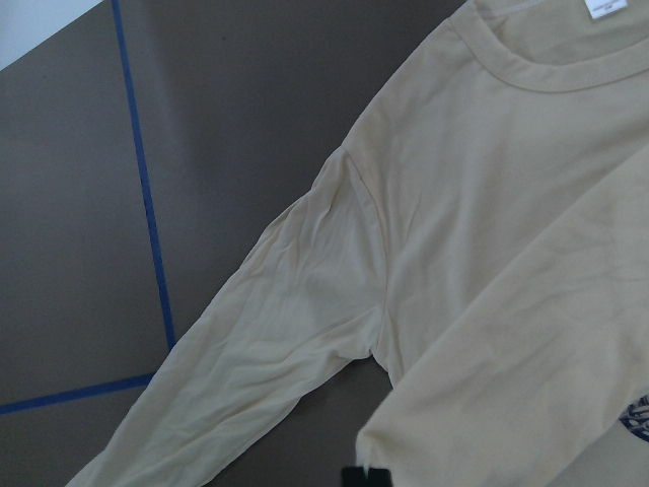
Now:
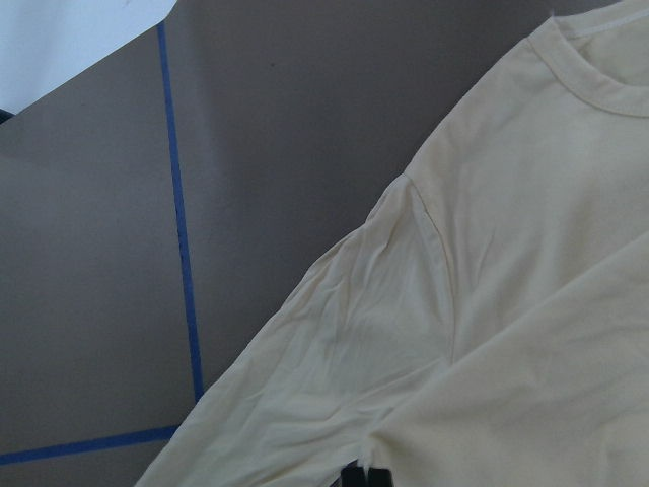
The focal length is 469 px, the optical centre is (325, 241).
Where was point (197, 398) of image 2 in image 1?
[170, 348]
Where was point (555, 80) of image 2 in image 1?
[473, 58]
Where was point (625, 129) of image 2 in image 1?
[529, 104]
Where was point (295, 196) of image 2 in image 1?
[249, 165]
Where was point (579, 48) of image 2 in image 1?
[494, 28]
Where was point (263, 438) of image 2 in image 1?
[228, 380]
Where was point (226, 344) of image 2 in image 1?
[193, 301]
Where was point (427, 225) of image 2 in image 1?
[364, 191]
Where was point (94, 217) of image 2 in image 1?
[64, 187]
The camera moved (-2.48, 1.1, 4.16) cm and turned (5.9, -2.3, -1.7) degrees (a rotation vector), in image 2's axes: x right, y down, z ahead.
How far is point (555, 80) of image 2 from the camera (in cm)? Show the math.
In image 1: (473, 58)
Lens distortion: small
Without the rotation = (473, 58) rotated by (-5.9, 2.3, 1.7) degrees = (493, 114)
Disparity in x = 493 - 555 = -62 px
Pixels from centre = 493 - 325 = 168 px
Depth = (focal length × move right - pixels from centre × move ahead) / disparity = (469 × (-2.48) - 168 × 4.16) / (-62) = (-1163.12 - 698.88) / (-62) = -1862 / (-62) = 30.0 cm
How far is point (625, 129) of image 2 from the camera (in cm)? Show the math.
In image 1: (529, 104)
Lens distortion: small
Without the rotation = (529, 104) rotated by (-5.9, 2.3, 1.7) degrees = (550, 159)
Disparity in x = 550 - 625 = -75 px
Pixels from centre = 550 - 325 = 225 px
Depth = (focal length × move right - pixels from centre × move ahead) / disparity = (469 × (-2.48) - 225 × 4.16) / (-75) = (-1163.12 - 936) / (-75) = -2099.12 / (-75) = 28.0 cm
